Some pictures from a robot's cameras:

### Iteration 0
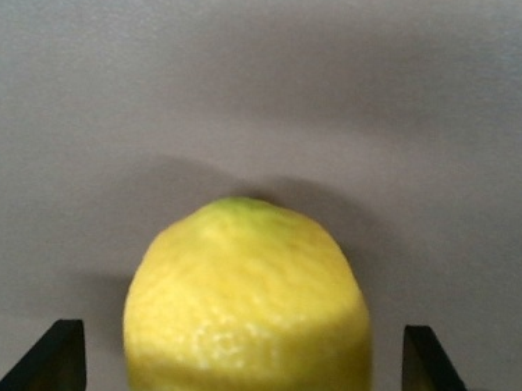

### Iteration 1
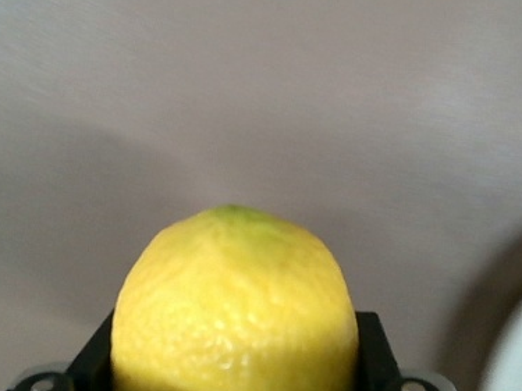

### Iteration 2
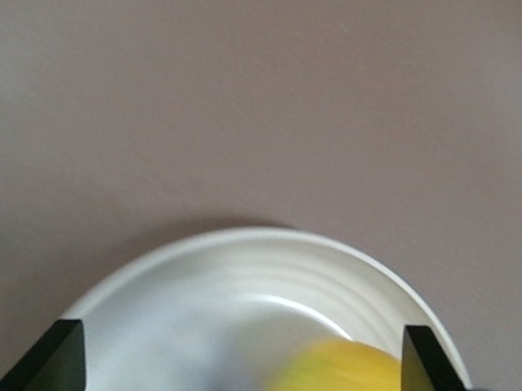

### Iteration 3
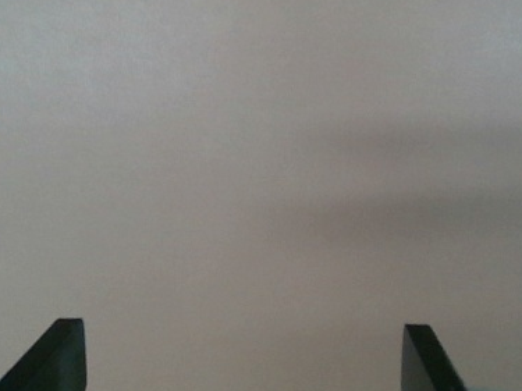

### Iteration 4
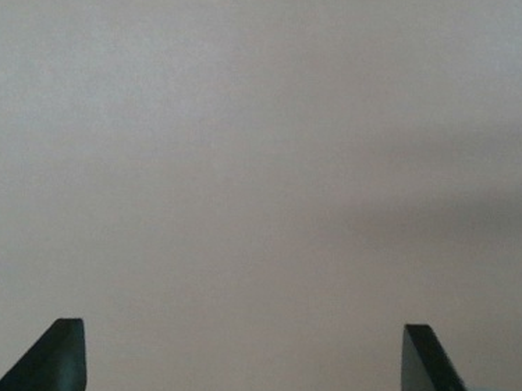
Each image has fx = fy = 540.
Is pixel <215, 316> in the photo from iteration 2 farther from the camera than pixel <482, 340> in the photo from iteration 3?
no
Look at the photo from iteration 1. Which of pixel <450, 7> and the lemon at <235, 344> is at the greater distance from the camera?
pixel <450, 7>
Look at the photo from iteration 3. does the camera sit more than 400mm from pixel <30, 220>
yes
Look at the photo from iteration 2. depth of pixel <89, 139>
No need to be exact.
223mm
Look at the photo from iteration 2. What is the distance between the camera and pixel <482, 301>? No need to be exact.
270mm
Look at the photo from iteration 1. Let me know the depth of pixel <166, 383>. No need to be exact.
116mm
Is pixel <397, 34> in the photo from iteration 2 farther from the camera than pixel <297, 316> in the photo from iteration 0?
yes
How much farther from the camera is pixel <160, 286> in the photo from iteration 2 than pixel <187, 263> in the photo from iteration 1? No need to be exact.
92mm
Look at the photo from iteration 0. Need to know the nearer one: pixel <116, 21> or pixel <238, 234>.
pixel <238, 234>
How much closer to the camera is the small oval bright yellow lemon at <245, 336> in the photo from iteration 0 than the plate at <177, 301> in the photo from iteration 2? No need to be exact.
104mm
